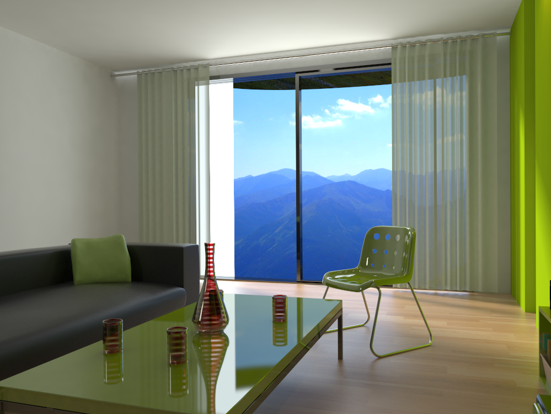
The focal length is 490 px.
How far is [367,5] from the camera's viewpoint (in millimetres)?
4244

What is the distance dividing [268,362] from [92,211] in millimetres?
4725

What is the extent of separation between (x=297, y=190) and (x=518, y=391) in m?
3.60

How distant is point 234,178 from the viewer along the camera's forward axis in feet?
38.3

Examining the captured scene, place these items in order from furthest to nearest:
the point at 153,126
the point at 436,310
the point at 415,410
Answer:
1. the point at 153,126
2. the point at 436,310
3. the point at 415,410

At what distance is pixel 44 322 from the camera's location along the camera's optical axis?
7.67 feet

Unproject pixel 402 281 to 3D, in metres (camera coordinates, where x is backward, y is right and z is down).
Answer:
(-3.11, 0.81, 0.47)

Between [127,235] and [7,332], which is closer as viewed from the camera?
[7,332]

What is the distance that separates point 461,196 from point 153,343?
384 centimetres

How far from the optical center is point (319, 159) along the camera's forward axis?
1177cm

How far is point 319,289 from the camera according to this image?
5.23 metres

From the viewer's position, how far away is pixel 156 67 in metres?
6.13

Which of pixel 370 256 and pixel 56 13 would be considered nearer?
pixel 370 256

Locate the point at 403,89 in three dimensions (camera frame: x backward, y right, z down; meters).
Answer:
(-5.13, 1.34, -1.23)

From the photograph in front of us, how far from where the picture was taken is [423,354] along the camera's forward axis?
9.73ft

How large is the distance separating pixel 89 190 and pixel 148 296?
3236 mm

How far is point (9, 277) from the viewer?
298 cm

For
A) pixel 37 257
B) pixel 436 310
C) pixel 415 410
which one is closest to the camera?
pixel 415 410

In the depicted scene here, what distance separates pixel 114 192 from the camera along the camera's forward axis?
6322mm

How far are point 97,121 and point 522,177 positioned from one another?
4.74 meters

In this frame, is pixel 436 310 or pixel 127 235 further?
pixel 127 235

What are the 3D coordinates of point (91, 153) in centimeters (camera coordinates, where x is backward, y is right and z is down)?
(-590, -222, -65)

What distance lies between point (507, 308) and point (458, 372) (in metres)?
1.89
